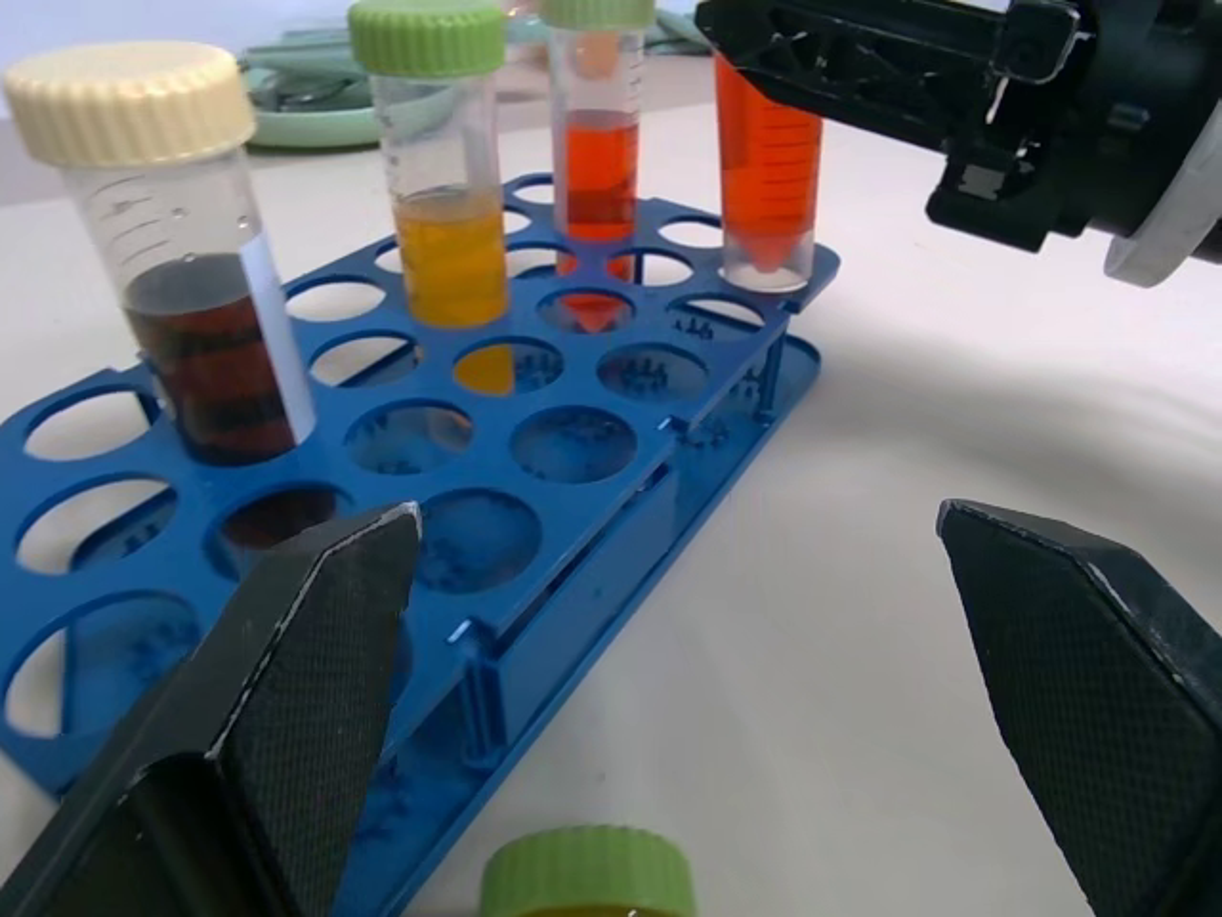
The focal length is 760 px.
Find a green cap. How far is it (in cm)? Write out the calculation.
Location: (566, 868)
Edge pixels: (485, 871), (688, 871)
Size in pixels = 688 − 485 = 203 px
Physical size ≈ 3.3 cm
Depth = focal length × physical size / size in pixels = 760 × 3.3 / 203 = 12.4 cm
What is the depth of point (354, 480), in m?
0.157
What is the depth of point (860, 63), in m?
0.151
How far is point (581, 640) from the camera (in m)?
0.164
